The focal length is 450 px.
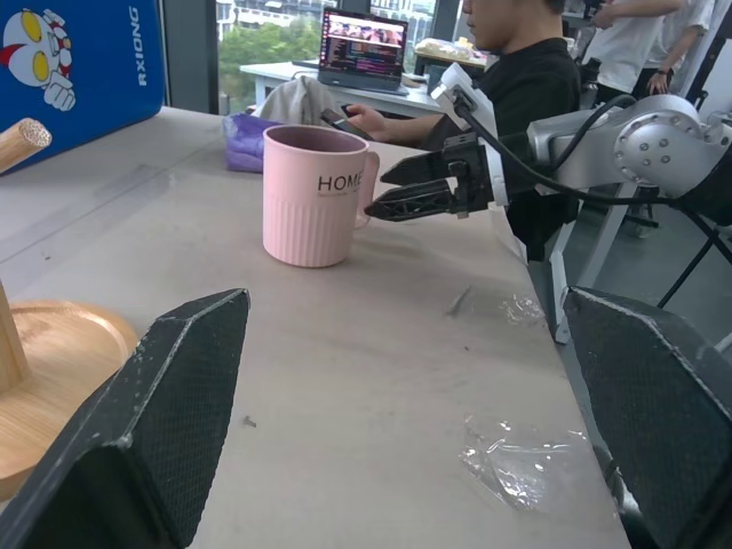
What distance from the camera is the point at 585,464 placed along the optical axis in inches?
8.99

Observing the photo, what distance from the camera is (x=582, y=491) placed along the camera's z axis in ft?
0.71

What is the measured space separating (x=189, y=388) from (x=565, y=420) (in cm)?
23.9

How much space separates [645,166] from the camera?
313 millimetres

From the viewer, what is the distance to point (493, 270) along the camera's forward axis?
0.40 metres

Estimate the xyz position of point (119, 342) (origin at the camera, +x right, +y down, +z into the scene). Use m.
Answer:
(-0.133, 0.036, 0.240)

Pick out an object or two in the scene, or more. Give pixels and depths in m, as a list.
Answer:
- seated person (515, 69): 0.915 m
- mug (315, 195): 0.322 m

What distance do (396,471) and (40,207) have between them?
37.7cm

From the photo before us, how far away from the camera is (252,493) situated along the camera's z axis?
190mm

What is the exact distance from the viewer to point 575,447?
0.779ft

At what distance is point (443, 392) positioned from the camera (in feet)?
0.85

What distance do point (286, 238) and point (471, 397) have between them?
0.18 metres

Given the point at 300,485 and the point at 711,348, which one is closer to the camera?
the point at 711,348

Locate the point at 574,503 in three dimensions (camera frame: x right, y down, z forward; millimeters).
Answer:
(97, 107, 209)

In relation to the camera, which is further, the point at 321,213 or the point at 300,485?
the point at 321,213

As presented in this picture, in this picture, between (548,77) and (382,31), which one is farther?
(382,31)

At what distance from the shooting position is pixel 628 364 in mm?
79

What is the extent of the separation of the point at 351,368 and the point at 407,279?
11.6 centimetres
